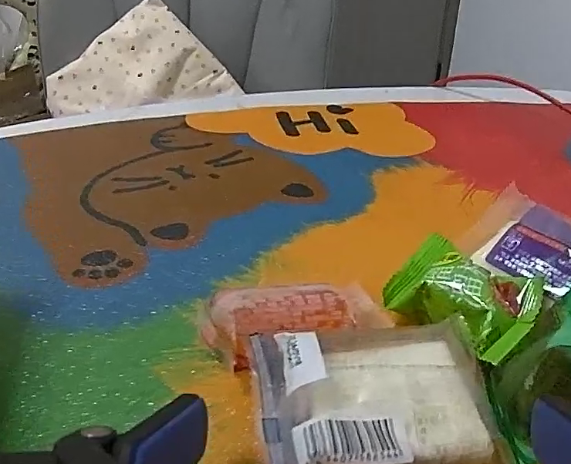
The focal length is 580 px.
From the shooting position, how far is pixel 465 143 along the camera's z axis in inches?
14.61

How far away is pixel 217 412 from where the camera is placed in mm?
194

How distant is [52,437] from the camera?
0.599 ft

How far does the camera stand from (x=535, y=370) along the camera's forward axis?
164 millimetres

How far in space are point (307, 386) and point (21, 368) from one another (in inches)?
4.77

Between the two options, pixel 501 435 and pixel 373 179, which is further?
pixel 373 179

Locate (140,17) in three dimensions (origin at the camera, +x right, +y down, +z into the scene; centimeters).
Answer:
(-23.2, -33.2, 83.5)

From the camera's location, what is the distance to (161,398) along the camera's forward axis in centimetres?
19.9

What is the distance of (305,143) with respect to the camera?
36.2 centimetres

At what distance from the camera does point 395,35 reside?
73.32 inches

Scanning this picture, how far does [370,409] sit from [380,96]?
0.32m

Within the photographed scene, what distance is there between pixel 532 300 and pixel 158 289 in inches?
6.11

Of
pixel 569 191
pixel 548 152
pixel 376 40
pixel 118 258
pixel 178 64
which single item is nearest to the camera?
pixel 118 258

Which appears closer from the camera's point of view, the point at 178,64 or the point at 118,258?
the point at 118,258

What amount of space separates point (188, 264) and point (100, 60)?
66.6 centimetres

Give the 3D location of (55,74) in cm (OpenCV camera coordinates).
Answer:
(-35.4, -23.9, 80.3)

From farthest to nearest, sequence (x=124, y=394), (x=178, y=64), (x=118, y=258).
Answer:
1. (x=178, y=64)
2. (x=118, y=258)
3. (x=124, y=394)

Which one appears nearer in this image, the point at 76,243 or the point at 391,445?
the point at 391,445

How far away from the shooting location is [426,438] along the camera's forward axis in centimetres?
15.9

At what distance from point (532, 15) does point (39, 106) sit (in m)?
1.37

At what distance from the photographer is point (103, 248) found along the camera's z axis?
272 millimetres

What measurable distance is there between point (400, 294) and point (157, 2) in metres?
0.77

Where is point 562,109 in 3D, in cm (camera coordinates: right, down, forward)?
(22.9, -10.7, 43.7)
